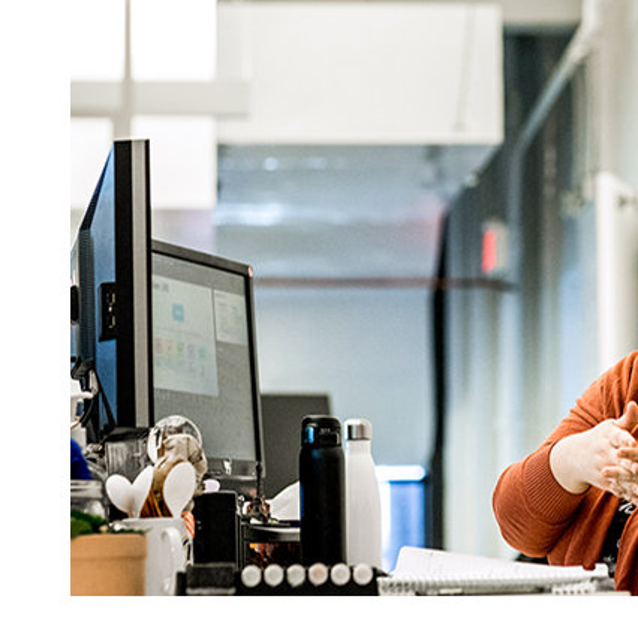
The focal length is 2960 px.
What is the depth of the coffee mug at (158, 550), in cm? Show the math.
Endpoints: (152, 518), (152, 595)
Physical span ≈ 13.6 cm
Span in the image = 595 - 518 = 77 px
Depth = focal length · physical span / span in the image = 2960 · 13.6 / 77 = 522.8 cm
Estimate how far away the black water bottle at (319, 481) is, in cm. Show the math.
Endpoints: (321, 415), (323, 564)
Physical span ≈ 27.4 cm
Span in the image = √((323 - 321)² + (564 - 415)²) = 149 px
Depth = focal length · physical span / span in the image = 2960 · 27.4 / 149 = 544.3 cm
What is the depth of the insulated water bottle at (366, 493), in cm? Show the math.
Endpoints: (363, 418), (365, 565)
Physical span ≈ 27.2 cm
Span in the image = √((365 - 363)² + (565 - 418)²) = 147 px
Depth = focal length · physical span / span in the image = 2960 · 27.2 / 147 = 547.7 cm
